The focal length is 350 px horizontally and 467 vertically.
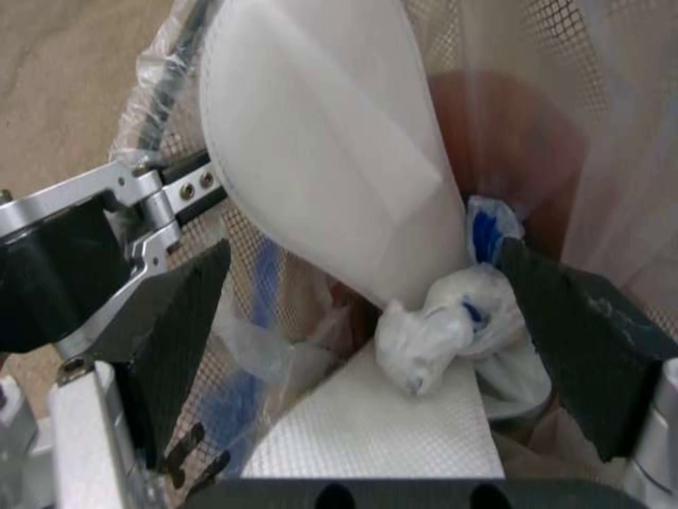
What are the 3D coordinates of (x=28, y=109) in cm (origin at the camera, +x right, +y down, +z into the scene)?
(-88.7, -30.6, 96.9)

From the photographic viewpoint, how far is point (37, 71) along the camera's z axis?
1036 mm

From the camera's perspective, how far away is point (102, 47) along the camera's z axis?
1.005 metres

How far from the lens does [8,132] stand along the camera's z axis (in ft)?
3.115

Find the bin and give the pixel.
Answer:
(579, 71)

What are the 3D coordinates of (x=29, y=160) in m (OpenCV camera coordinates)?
(-0.808, -0.181, 0.884)

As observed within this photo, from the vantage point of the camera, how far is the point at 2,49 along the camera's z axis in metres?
1.135

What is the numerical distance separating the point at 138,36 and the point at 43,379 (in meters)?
0.762

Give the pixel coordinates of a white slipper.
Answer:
[325,155]

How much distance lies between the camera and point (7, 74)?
1069mm

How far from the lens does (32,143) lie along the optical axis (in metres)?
0.906

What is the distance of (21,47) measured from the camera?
1.115 metres

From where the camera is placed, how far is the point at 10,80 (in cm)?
105.1
